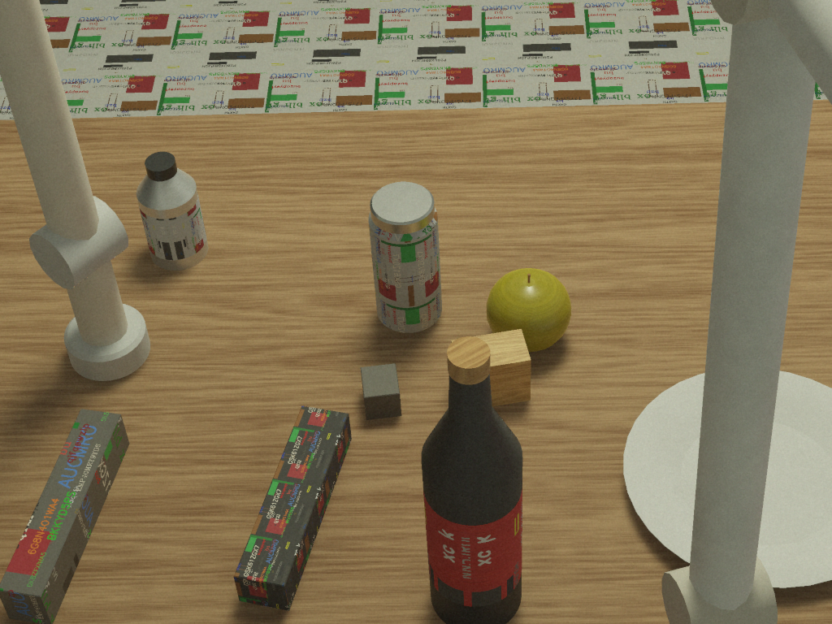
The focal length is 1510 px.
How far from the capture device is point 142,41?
314.1cm

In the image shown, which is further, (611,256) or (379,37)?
(379,37)

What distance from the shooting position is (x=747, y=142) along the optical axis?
78.3 centimetres

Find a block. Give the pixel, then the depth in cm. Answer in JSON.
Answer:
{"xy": [381, 392], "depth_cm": 137.8}

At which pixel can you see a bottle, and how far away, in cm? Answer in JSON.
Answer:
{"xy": [171, 214], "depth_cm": 149.3}

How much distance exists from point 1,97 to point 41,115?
6.215 feet

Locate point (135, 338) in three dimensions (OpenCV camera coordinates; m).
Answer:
(-0.267, 0.025, 1.435)

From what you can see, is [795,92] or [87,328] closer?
[795,92]

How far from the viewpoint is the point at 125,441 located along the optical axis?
137.9cm

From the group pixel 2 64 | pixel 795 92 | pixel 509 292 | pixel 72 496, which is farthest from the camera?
pixel 509 292

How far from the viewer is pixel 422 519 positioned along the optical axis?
131.7 centimetres

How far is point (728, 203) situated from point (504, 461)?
0.347m

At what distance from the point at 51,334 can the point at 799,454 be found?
725 mm

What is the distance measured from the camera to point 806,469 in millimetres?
1331

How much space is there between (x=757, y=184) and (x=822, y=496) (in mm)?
587

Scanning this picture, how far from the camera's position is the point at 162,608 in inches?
49.83

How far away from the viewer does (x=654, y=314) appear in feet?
4.834

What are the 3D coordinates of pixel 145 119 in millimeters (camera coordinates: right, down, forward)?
(-309, -219, 1721)

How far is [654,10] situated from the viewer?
10.279 ft
